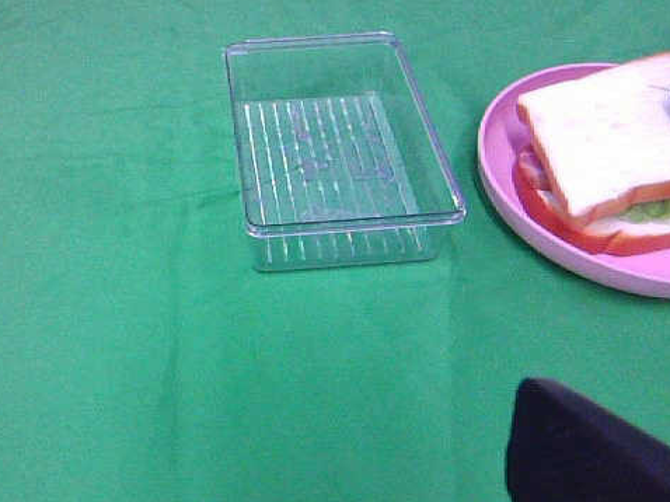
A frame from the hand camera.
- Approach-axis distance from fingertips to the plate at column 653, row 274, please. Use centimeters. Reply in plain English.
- The plate: 29.6 centimetres.
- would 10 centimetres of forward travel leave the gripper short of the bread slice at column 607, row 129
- Yes.
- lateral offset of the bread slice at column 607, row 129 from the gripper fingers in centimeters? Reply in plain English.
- Roughly 25.3 centimetres right.
